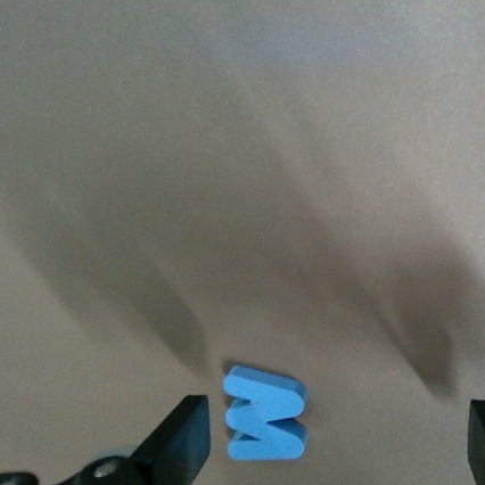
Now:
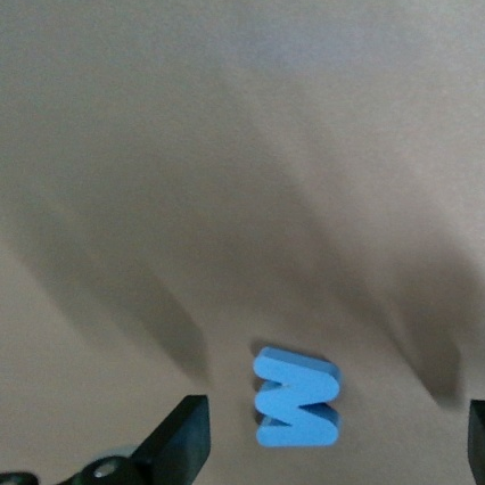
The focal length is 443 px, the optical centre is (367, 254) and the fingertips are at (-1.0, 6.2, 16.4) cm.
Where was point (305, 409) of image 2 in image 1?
[273, 424]
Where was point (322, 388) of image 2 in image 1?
[289, 405]
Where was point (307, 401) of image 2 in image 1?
[275, 417]
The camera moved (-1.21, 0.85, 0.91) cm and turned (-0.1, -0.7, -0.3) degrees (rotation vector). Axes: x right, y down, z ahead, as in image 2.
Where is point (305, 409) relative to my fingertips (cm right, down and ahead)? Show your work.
In image 1: (273, 424)
Lens distortion: small
With the camera's turn undone = (273, 424) rotated by (0.1, 0.7, 0.3) degrees = (278, 422)
Disparity in x = 278 - 305 = -27 px
Pixels from centre = 278 - 367 = -89 px
Depth = (focal length × move right - pixels from centre × move ahead) / disparity = (443 × (-1.21) - (-89) × 0.91) / (-27) = (-536.03 - (-80.99)) / (-27) = -455.04 / (-27) = 16.9 cm
Right of the camera = (x - centre x) × depth / focal length = (305 - 367) × 16.9 / 443 = -2.4 cm
Down from the camera = (y - centre y) × depth / focal length = (409 - 254) × 16.9 / 443 = 5.9 cm
Offset = (right, down, depth) - fingertips = (-2.4, 5.9, 16.9) - (-1.0, 6.2, 16.4) = (-1.4, -0.3, 0.5) cm
Would the fingertips close on that exact spot? yes
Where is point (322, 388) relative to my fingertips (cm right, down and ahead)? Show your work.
In image 1: (289, 405)
Lens distortion: small
With the camera's turn undone = (289, 405) rotated by (0.1, 0.7, 0.3) degrees = (294, 403)
Disparity in x = 294 - 322 = -28 px
Pixels from centre = 294 - 367 = -73 px
Depth = (focal length × move right - pixels from centre × move ahead) / disparity = (443 × (-1.21) - (-73) × 0.91) / (-28) = (-536.03 - (-66.43)) / (-28) = -469.6 / (-28) = 16.8 cm
Right of the camera = (x - centre x) × depth / focal length = (322 - 367) × 16.8 / 443 = -1.7 cm
Down from the camera = (y - centre y) × depth / focal length = (388 - 254) × 16.8 / 443 = 5.1 cm
Offset = (right, down, depth) - fingertips = (-1.7, 5.1, 16.8) - (-1.0, 6.2, 16.4) = (-0.7, -1.1, 0.4) cm
Would the fingertips close on that exact spot? maybe
